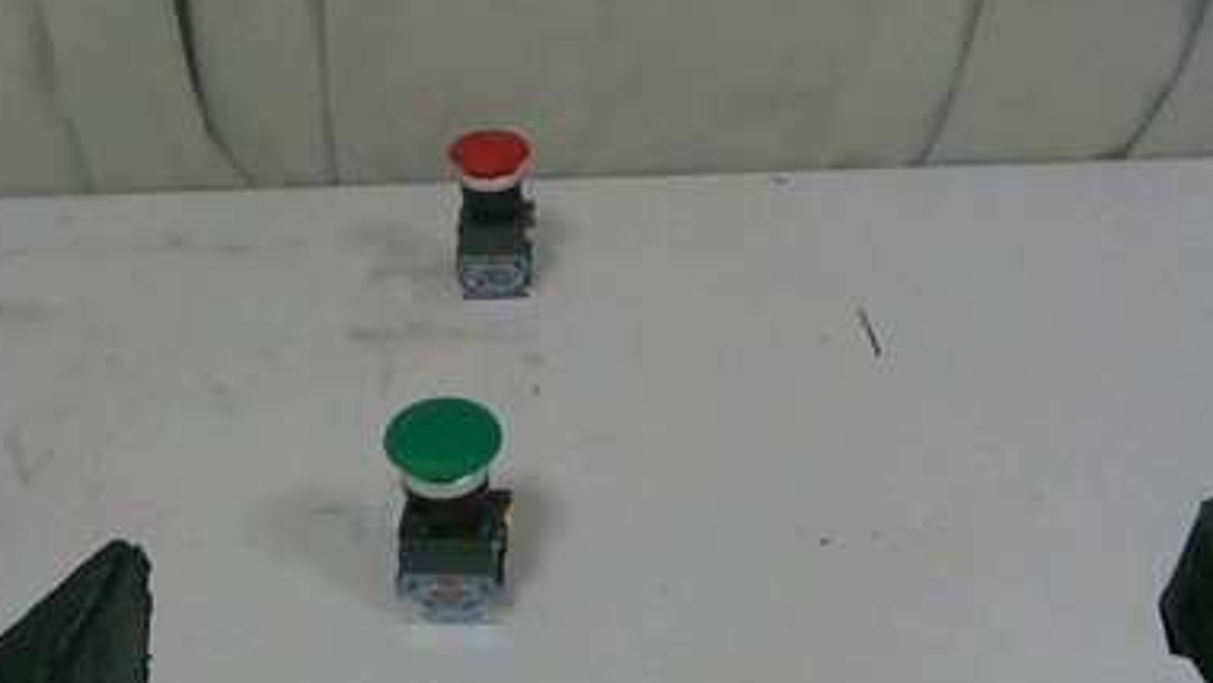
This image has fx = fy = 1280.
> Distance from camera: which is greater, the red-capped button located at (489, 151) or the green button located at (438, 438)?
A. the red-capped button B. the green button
A. the red-capped button
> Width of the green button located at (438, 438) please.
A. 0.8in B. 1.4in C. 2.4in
B. 1.4in
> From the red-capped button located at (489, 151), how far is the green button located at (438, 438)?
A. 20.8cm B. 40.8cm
A. 20.8cm
